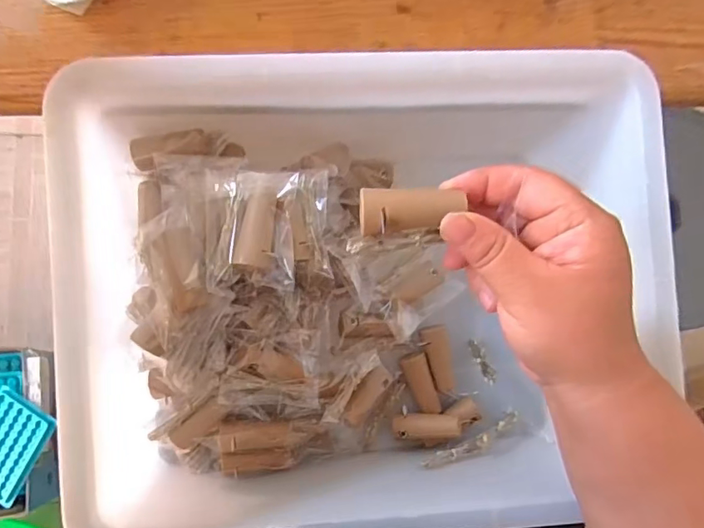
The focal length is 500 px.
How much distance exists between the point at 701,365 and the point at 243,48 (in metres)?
1.091

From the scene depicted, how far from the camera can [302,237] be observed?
32.4 centimetres

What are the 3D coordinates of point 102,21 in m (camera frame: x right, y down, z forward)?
(-0.157, -0.149, 0.322)

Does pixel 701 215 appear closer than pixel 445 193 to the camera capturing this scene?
No

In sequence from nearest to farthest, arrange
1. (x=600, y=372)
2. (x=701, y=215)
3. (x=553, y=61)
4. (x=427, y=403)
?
(x=600, y=372)
(x=553, y=61)
(x=427, y=403)
(x=701, y=215)

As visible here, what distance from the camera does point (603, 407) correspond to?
237mm

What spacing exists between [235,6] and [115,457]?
1.072 feet

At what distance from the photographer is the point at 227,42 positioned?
0.339 metres

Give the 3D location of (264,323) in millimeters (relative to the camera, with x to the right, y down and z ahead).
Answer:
(-63, 44, 353)

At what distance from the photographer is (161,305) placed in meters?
0.302

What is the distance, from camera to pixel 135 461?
354 mm

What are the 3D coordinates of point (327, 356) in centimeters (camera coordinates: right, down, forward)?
(-2.0, 7.2, 37.8)

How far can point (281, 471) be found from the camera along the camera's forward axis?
356 millimetres

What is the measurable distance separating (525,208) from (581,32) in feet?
0.671

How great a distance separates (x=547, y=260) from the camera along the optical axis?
240 millimetres

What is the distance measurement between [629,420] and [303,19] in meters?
0.304

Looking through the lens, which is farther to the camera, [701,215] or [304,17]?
[701,215]

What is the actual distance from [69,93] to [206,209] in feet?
0.317

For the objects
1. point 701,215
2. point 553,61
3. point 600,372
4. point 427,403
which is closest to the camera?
point 600,372

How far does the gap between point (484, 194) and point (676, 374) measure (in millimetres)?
184

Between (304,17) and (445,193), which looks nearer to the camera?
(445,193)

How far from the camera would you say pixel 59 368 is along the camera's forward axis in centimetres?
26.4

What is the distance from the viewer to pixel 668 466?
24.2 centimetres
